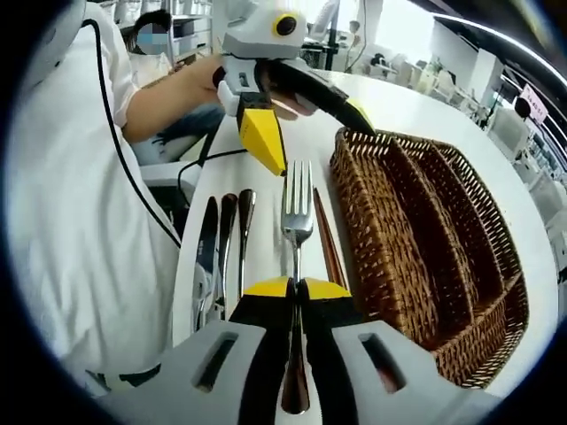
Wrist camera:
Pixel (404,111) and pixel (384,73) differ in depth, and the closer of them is pixel (404,111).
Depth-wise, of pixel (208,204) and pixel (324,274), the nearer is pixel (324,274).
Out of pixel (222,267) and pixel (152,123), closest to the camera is pixel (222,267).
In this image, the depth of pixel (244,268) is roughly six inches.
